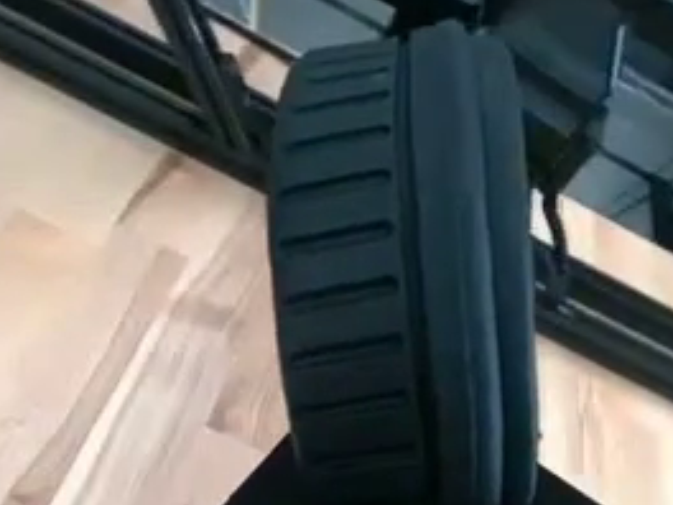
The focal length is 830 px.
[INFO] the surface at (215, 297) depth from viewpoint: 43.6 cm
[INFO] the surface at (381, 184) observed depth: 7.8 cm
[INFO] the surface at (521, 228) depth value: 7.9 cm
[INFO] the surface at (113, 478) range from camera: 33.5 cm
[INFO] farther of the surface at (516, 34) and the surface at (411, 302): the surface at (516, 34)
